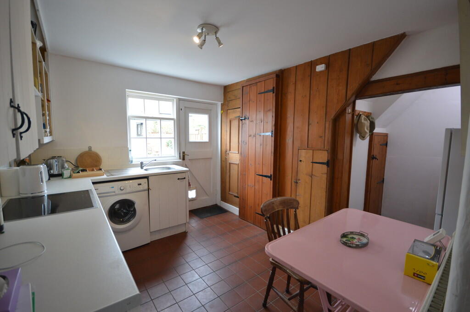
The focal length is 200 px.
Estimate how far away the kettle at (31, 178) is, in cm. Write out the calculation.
Edge pixels: (33, 165), (33, 194)
Physical size ≈ 23.1 cm
Size in pixels = 194 - 165 = 29 px
Distance = focal length × physical size / size in pixels = 200 × 23.1 / 29 = 159.3 cm
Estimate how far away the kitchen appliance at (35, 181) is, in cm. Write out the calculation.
Edge pixels: (33, 165), (33, 194)
Physical size ≈ 23.1 cm
Size in pixels = 194 - 165 = 29 px
Distance = focal length × physical size / size in pixels = 200 × 23.1 / 29 = 159.3 cm
